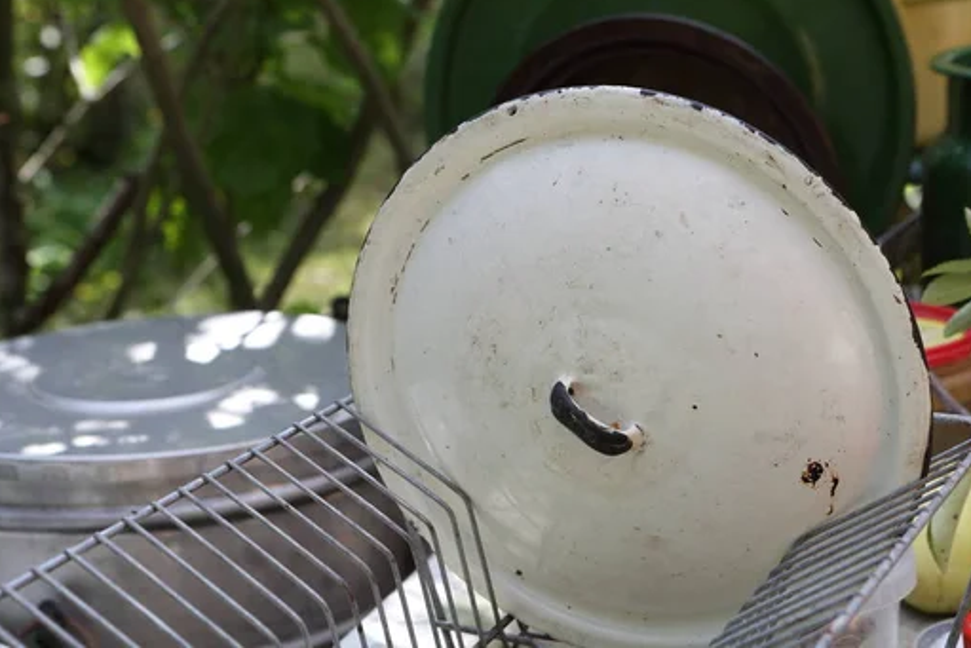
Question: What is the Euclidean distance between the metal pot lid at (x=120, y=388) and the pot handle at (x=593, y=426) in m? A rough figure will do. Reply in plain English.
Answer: The real-world distance between the metal pot lid at (x=120, y=388) and the pot handle at (x=593, y=426) is approximately 0.5m.

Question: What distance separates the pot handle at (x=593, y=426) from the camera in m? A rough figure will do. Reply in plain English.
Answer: Looking through the camera, the pot handle at (x=593, y=426) is about 1.2m away.

